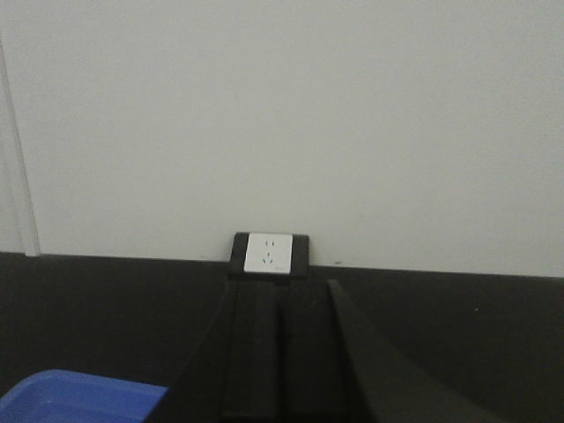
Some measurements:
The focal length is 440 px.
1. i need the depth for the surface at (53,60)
It's 795mm away.
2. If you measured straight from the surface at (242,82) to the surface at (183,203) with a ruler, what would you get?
It comes to 265mm.
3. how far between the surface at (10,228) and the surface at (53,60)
Straight line: 371mm.
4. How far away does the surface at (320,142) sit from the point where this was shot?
Approximately 799mm.
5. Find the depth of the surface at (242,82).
Looks like 777mm.
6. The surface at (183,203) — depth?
I'd say 863mm.
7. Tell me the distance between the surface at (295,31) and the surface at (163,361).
approx 560mm
